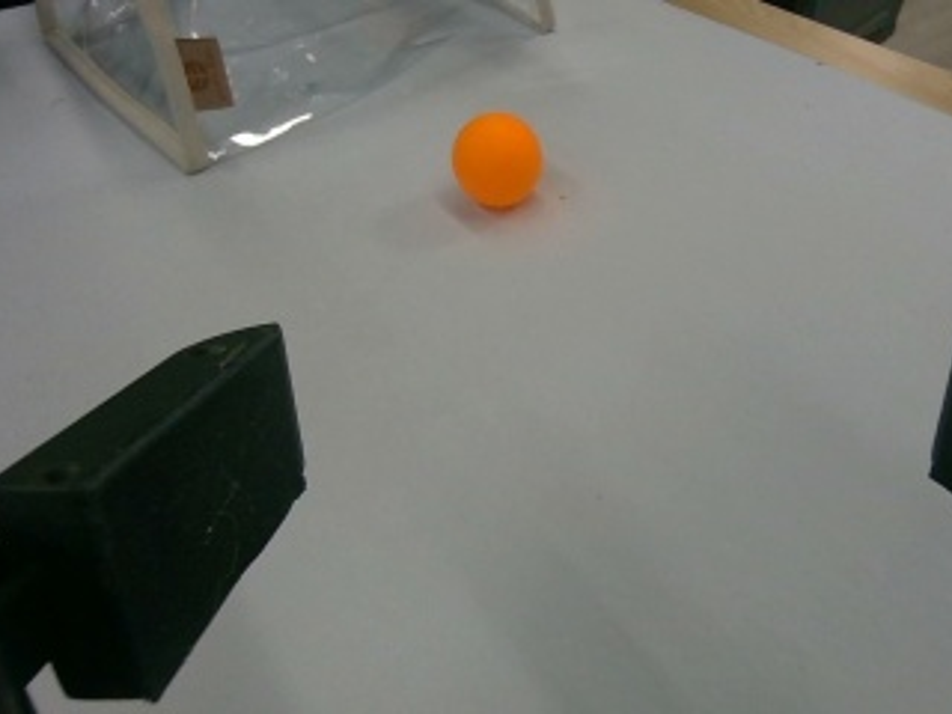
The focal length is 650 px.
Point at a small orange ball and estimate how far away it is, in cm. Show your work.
Pixel: (498, 159)
Edges: (496, 111), (496, 209)
Size in the image = 209 − 111 = 98 px
True size ≈ 4.1 cm
Depth = focal length × true size ÷ size in the image = 650 × 4.1 ÷ 98 = 27.2 cm
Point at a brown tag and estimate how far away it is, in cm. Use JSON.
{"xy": [203, 69], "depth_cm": 29.4}
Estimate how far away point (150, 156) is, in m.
0.33
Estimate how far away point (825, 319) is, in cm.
25.0
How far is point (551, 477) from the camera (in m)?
0.20
